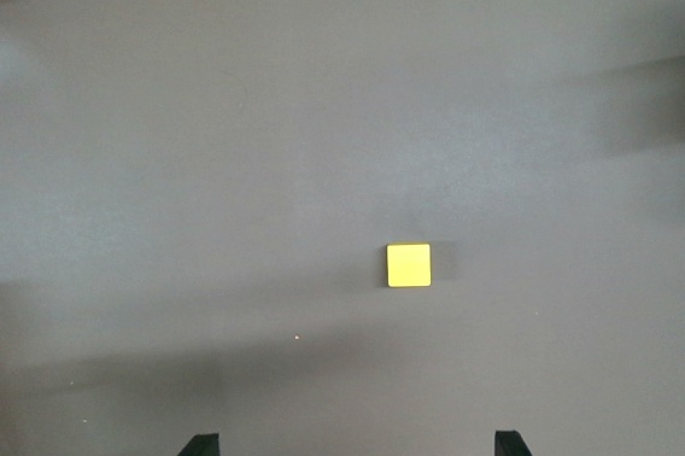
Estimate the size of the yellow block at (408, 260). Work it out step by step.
Physical size ≈ 5.1 cm
Edge pixels: (408, 244), (408, 286)
Size in the image = 286 - 244 = 42 px
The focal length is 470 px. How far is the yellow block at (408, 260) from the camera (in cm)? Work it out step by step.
Distance from the camera = focal length × physical size / size in the image = 470 × 5.1 / 42 = 57.1 cm
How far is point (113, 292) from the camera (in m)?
0.610
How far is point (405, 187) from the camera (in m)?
0.586
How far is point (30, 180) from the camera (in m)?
0.592
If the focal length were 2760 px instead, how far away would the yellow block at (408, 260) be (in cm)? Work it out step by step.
Distance from the camera = focal length × physical size / size in the image = 2760 × 5.1 / 42 = 335.1 cm
